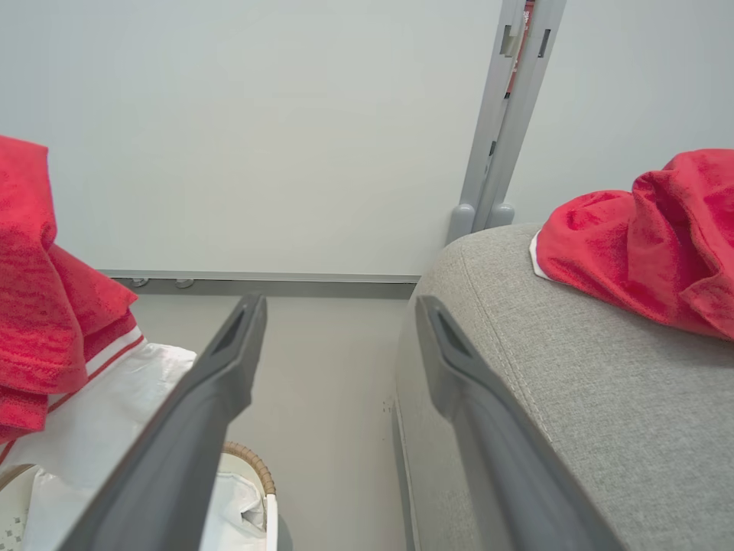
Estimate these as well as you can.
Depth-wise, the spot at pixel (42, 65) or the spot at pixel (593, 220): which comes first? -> Out of the spot at pixel (42, 65) and the spot at pixel (593, 220), closest to the camera is the spot at pixel (593, 220).
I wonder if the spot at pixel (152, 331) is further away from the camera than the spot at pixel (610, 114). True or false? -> true
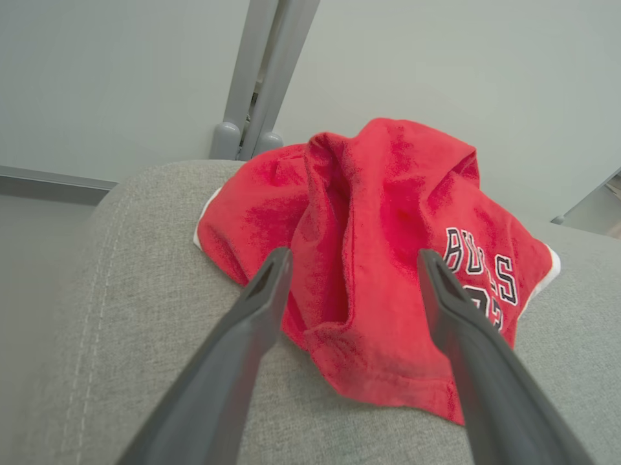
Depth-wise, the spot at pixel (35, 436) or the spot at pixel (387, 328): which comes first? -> Out of the spot at pixel (35, 436) and the spot at pixel (387, 328), closest to the camera is the spot at pixel (387, 328).
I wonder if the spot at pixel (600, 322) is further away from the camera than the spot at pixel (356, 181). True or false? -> true
